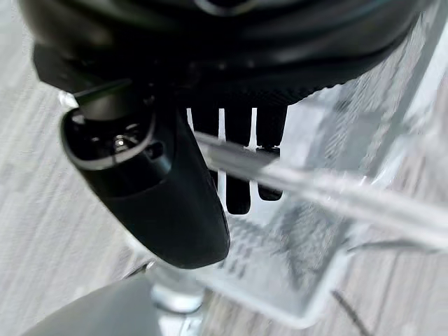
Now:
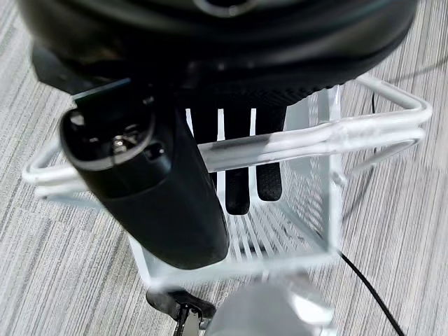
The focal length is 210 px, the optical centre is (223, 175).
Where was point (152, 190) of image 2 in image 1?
on the gripper
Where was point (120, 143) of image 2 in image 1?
on the gripper
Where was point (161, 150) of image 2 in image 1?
on the gripper
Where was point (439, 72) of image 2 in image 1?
hidden
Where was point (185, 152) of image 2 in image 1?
on the gripper
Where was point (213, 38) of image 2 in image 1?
on the gripper
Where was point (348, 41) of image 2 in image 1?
on the gripper
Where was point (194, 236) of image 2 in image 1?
on the gripper
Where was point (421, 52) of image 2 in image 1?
hidden
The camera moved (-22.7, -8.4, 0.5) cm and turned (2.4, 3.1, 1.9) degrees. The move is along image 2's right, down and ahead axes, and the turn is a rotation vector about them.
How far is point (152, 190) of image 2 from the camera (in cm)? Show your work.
Same point in image 1: it moves with the camera, so can't triangulate
Depth by eye: about 5.9 cm
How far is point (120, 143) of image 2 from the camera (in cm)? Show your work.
Same point in image 1: it moves with the camera, so can't triangulate
Depth by eye: about 5.4 cm
